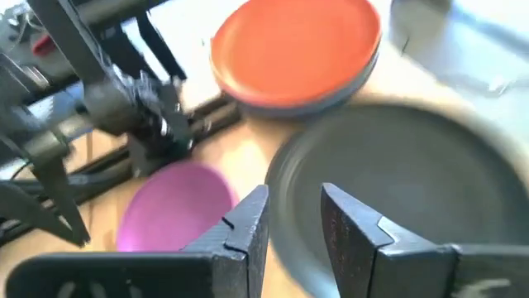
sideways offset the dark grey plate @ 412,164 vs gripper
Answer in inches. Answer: Around 4.4 inches to the right.
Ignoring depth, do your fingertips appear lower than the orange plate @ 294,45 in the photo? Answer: Yes.
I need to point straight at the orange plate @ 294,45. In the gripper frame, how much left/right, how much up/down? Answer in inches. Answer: Move the gripper 0.7 inches to the right and 2.3 inches up.
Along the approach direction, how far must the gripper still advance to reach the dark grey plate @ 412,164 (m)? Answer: 0.115 meters or so.
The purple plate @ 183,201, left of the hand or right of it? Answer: I'd say left.
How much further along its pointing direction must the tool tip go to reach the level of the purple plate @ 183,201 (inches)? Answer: The purple plate @ 183,201: 11.8 inches.
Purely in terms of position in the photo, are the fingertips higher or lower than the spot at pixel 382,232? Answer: In the photo, the fingertips appear higher than the spot at pixel 382,232.
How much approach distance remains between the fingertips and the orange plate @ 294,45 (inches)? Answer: Roughly 9.5 inches.
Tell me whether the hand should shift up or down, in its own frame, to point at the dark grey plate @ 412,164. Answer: Move the gripper down.
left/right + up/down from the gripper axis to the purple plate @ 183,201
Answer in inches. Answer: To line the gripper up with the purple plate @ 183,201 in its own frame, it should move 6.2 inches to the left and 7.4 inches down.
